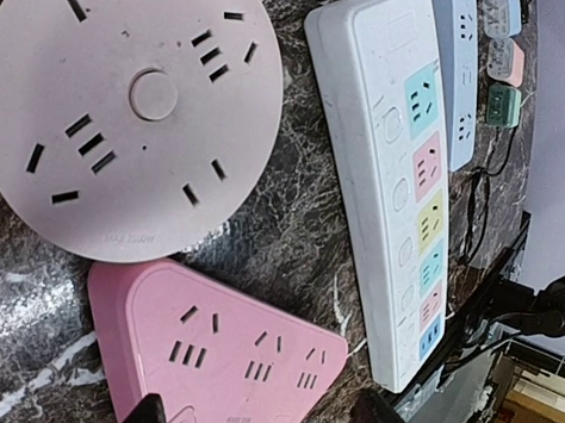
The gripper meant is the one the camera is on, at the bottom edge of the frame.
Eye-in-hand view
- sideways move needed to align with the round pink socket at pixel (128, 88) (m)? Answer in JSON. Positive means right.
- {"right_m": -0.036}
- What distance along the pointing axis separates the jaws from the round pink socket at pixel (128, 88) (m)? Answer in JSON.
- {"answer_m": 0.046}
